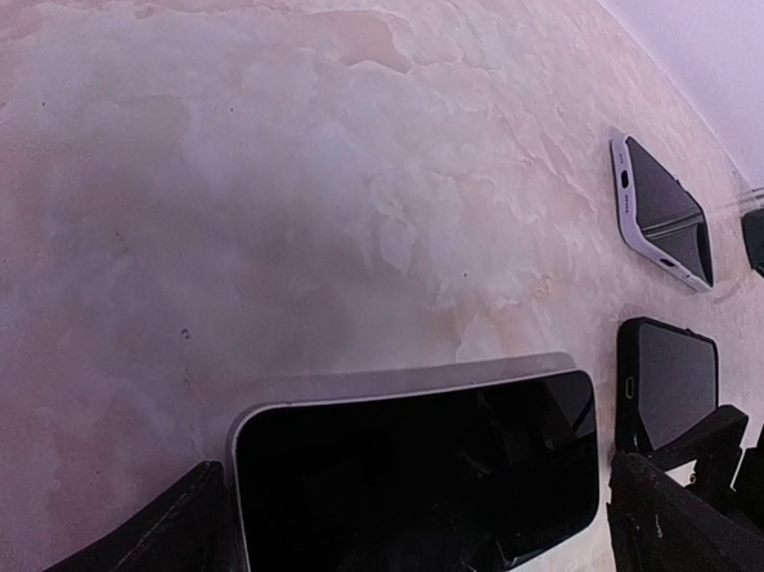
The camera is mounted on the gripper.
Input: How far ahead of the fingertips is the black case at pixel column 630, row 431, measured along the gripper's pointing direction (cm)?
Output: Approximately 7.8 cm.
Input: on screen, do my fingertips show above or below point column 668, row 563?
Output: The fingertips appear above point column 668, row 563 in the image.
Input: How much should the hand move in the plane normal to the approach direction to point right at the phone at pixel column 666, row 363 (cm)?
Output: The alignment correction needed for the phone at pixel column 666, row 363 in gripper coordinates is 14.4 cm to the right and 6.4 cm down.
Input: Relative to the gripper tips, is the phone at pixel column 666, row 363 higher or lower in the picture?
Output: In the picture, the phone at pixel column 666, row 363 appears higher than the gripper tips.
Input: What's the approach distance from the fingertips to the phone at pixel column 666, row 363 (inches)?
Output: Looks like 4.6 in.
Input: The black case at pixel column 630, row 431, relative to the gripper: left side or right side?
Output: Should be right.
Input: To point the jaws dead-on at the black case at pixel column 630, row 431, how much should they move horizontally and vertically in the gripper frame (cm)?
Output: It's 10.7 cm to the right and 7.4 cm down.
